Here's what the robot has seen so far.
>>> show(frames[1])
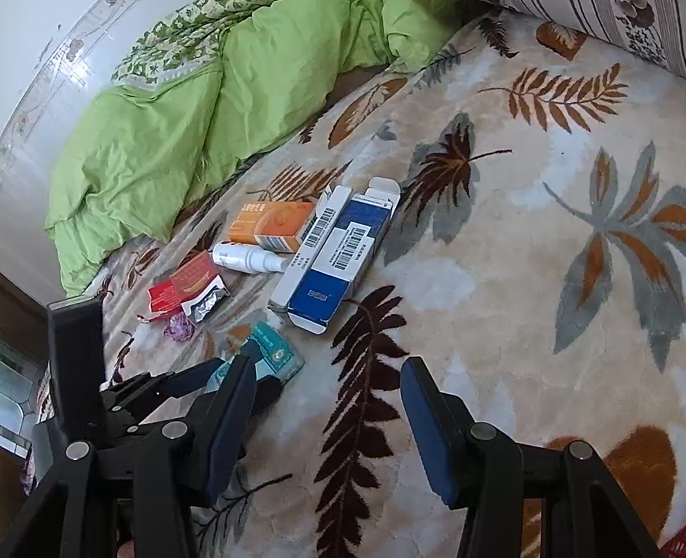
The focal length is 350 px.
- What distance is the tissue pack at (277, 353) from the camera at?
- That's 9.6 inches.
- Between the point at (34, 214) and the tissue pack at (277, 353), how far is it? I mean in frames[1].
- ~46.4 inches
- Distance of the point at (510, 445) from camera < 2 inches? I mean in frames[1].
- no
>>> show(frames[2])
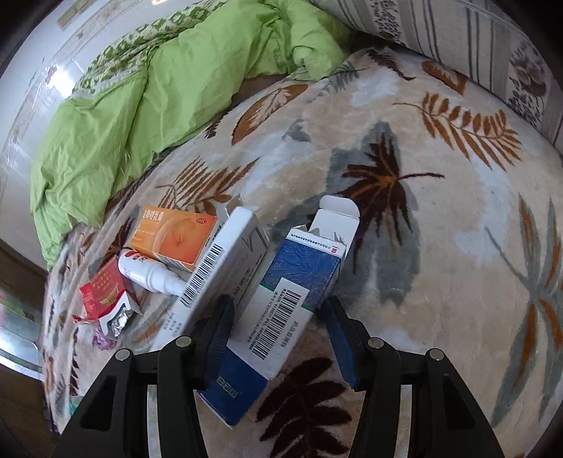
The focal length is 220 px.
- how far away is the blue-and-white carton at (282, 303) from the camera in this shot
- It's about 4.1 inches away.
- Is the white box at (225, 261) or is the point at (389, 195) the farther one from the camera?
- The point at (389, 195) is more distant.
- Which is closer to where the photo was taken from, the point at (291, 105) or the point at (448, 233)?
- Going with the point at (448, 233).
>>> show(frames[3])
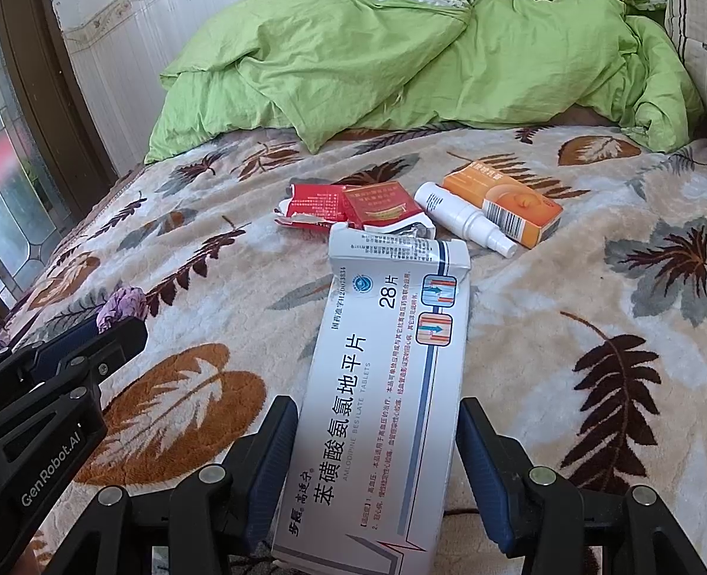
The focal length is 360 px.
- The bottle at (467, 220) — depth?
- Depth: 10.9 inches.
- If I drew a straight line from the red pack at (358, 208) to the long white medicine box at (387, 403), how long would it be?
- Around 8.7 inches, point to point.
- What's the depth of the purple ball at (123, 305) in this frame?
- Close to 6.2 inches.
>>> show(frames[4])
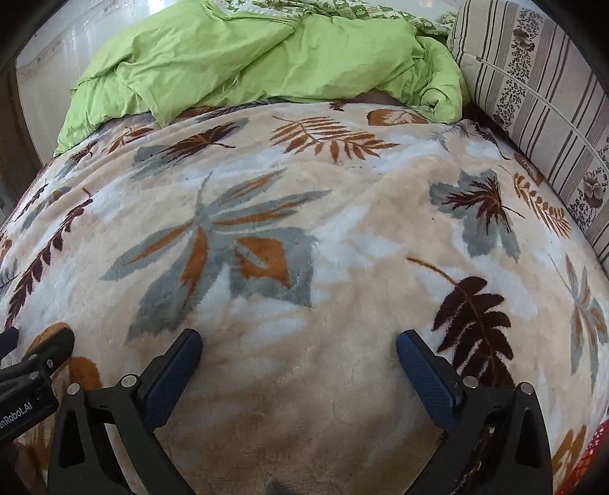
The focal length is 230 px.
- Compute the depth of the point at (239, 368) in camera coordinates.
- Estimated at 3.7 inches.
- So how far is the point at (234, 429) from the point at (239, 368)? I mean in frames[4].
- 1.1 inches or so.
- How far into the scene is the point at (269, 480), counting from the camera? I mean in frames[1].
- I'd say 7.6 inches.
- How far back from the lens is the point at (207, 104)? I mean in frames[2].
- 12.8 inches, roughly.
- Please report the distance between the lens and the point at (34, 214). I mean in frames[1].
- Around 31.9 inches.
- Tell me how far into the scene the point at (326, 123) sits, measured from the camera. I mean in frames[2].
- 7.7 inches, roughly.
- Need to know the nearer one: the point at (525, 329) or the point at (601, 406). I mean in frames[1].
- Looks like the point at (601, 406).
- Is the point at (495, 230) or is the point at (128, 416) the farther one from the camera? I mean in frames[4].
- The point at (495, 230) is more distant.
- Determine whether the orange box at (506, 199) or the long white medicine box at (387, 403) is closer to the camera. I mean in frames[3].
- Going with the long white medicine box.
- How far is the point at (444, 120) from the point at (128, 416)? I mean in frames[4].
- approx 21.0 inches
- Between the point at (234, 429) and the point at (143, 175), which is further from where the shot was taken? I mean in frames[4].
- The point at (143, 175) is the more distant one.
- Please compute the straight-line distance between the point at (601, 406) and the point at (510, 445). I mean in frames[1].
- ~4.0 inches
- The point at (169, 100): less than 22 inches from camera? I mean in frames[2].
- yes
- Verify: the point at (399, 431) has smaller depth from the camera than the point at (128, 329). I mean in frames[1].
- yes
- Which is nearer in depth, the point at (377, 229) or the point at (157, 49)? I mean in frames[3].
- Closer: the point at (377, 229)
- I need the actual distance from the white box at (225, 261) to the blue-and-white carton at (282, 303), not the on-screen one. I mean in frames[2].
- About 1.4 inches, straight-line.
